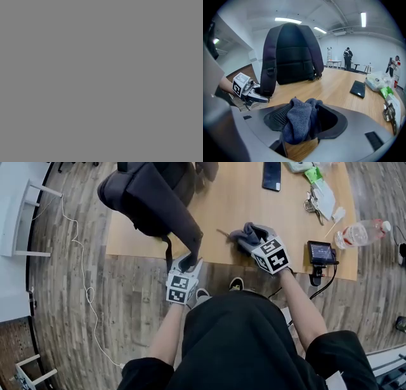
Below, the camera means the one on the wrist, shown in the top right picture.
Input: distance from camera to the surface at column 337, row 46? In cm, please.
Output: approx. 308.5 cm
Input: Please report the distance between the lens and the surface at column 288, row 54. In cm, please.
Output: approx. 26.8 cm
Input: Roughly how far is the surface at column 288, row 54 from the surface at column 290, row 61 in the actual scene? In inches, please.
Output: approx. 1.8 in
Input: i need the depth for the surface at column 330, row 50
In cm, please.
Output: approx. 371.5 cm
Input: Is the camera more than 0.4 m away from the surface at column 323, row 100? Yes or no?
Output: no
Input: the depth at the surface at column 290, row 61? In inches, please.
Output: approx. 11.3 in
